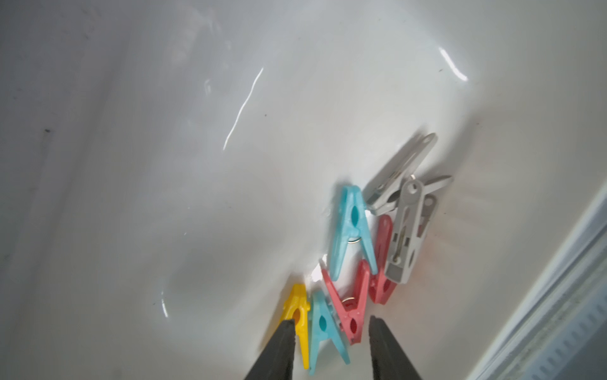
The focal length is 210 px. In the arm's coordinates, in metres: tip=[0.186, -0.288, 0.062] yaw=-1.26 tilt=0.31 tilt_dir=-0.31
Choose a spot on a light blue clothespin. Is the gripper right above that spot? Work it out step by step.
Light blue clothespin: pixel (352, 227)
Going straight down, the gripper lands at: (302, 263)
Offset right in the image ≈ 0.030 m
Offset up in the image ≈ 0.025 m
Image right, in the arm's axes = (cos(yaw), sin(yaw)) = (cos(-1.26), sin(-1.26)) = (0.306, -0.952)
Image up, in the arm's axes = (-sin(yaw), cos(yaw)) = (0.952, 0.306)
Move = offset right × image right + offset up × image up = 0.030 × (0.306, -0.952) + 0.025 × (0.952, 0.306) = (0.033, -0.021) m
Goal = tip + move = (0.186, -0.288) + (0.033, -0.021) = (0.219, -0.309) m
Distance to move = √(0.033² + (-0.021)²) = 0.039 m
Lined up (within 0.02 m)? 0.039 ≥ 0.02, so no
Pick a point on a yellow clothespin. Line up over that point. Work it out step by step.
Yellow clothespin: pixel (296, 307)
Going straight down, the gripper lands at: (302, 263)
Offset right in the image ≈ -0.007 m
Offset up in the image ≈ -0.024 m
Image right, in the arm's axes = (cos(yaw), sin(yaw)) = (cos(-1.26), sin(-1.26)) = (0.306, -0.952)
Image up, in the arm's axes = (-sin(yaw), cos(yaw)) = (0.952, 0.306)
Move = offset right × image right + offset up × image up = -0.007 × (0.306, -0.952) + (-0.024) × (0.952, 0.306) = (-0.025, -0.001) m
Goal = tip + move = (0.186, -0.288) + (-0.025, -0.001) = (0.161, -0.289) m
Distance to move = √((-0.025)² + (-0.001)²) = 0.025 m
Lined up to begin with (within 0.02 m)? 0.025 ≥ 0.02, so no
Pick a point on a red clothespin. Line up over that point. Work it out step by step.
Red clothespin: pixel (382, 287)
Going straight down, the gripper lands at: (302, 263)
Offset right in the image ≈ 0.053 m
Offset up in the image ≈ -0.017 m
Image right, in the arm's axes = (cos(yaw), sin(yaw)) = (cos(-1.26), sin(-1.26)) = (0.306, -0.952)
Image up, in the arm's axes = (-sin(yaw), cos(yaw)) = (0.952, 0.306)
Move = offset right × image right + offset up × image up = 0.053 × (0.306, -0.952) + (-0.017) × (0.952, 0.306) = (0.000, -0.056) m
Goal = tip + move = (0.186, -0.288) + (0.000, -0.056) = (0.186, -0.344) m
Distance to move = √(0.000² + (-0.056)²) = 0.056 m
Lined up to begin with (within 0.02 m)? 0.056 ≥ 0.02, so no
